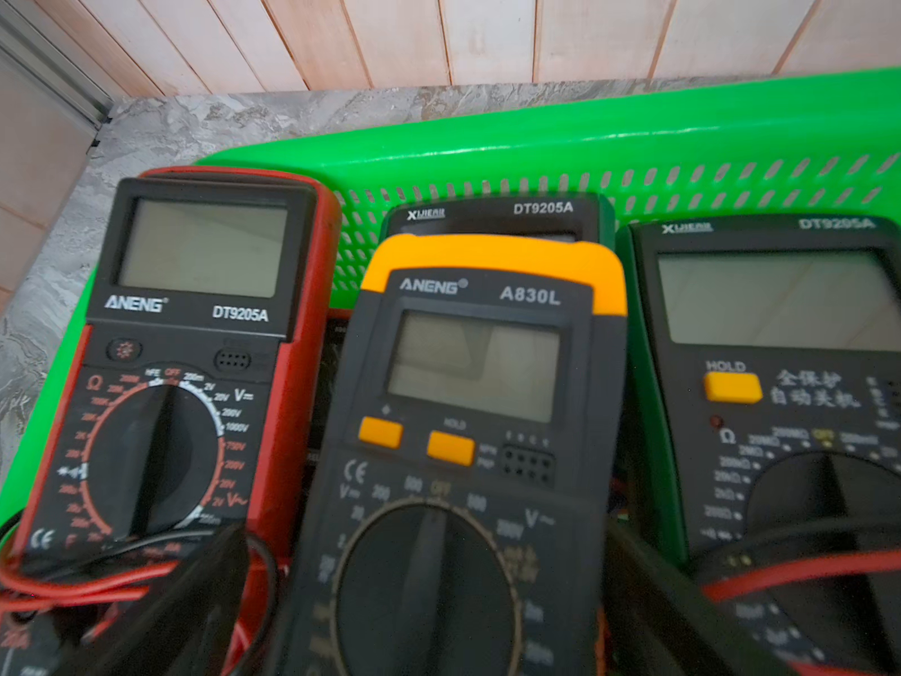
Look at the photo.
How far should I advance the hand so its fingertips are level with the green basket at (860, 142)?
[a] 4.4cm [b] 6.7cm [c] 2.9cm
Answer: [b]
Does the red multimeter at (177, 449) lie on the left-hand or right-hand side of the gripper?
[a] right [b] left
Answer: [b]
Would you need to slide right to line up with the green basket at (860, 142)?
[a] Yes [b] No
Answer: [a]
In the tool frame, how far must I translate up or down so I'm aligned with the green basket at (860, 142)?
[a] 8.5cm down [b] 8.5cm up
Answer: [b]
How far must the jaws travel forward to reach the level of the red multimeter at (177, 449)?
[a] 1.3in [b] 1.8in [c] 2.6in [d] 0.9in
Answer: [a]
